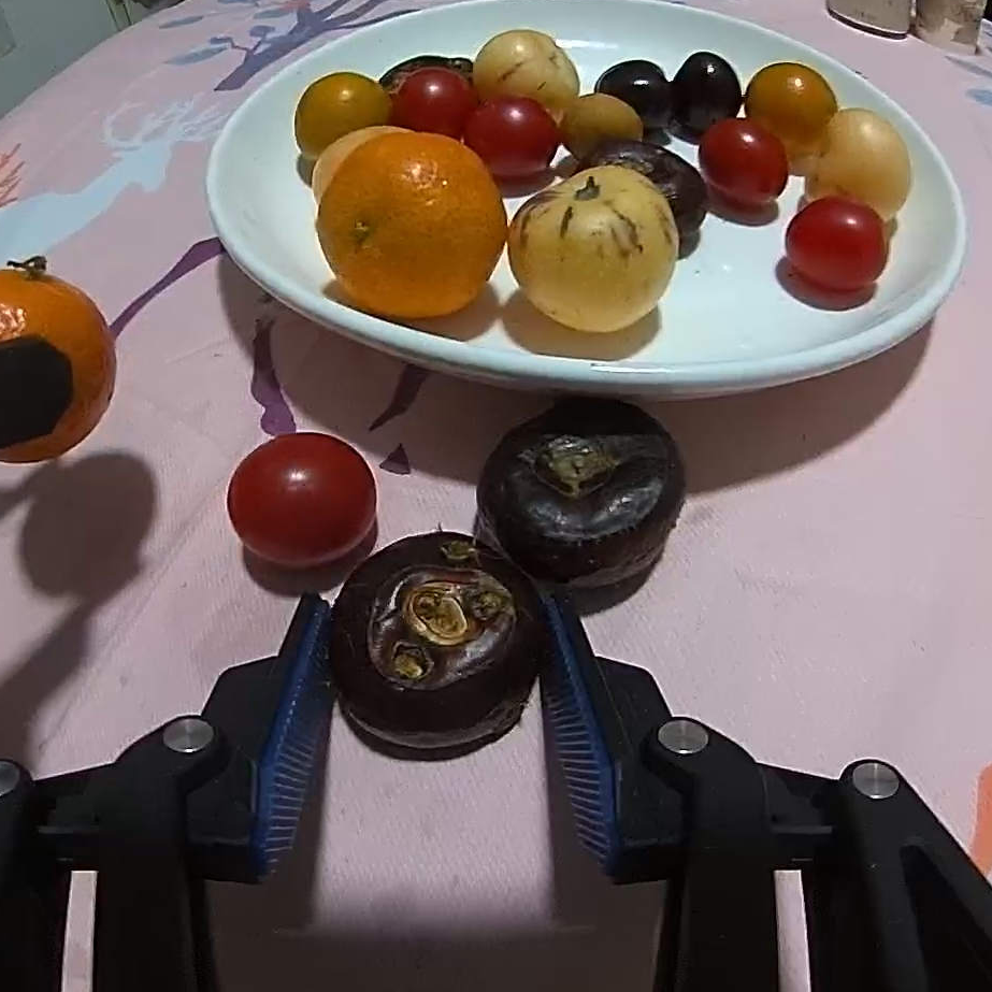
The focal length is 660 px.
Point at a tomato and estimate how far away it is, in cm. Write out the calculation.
Location: (300, 500)
Edge pixels: (227, 500), (375, 500)
Apparent span = 375 − 227 = 148 px
Actual span ≈ 3.1 cm
Depth = focal length × actual span / apparent span = 660 × 3.1 / 148 = 13.8 cm
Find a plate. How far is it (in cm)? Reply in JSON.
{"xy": [723, 330], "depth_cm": 16.2}
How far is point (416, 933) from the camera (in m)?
0.095
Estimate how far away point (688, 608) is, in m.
0.127
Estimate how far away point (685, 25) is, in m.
0.251
